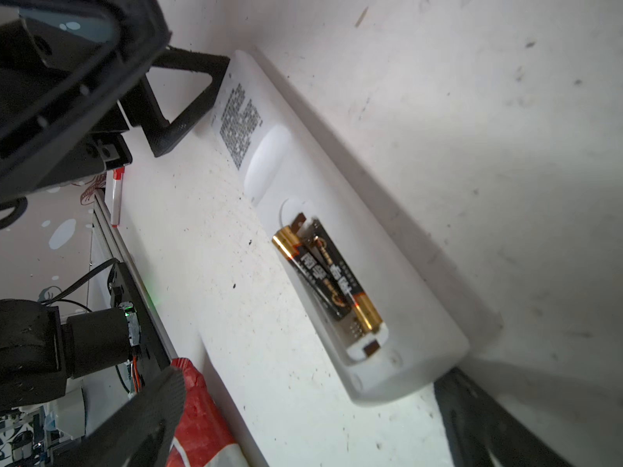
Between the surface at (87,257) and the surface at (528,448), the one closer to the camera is the surface at (528,448).
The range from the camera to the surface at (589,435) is 0.07m.
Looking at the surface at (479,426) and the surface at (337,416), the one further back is the surface at (337,416).
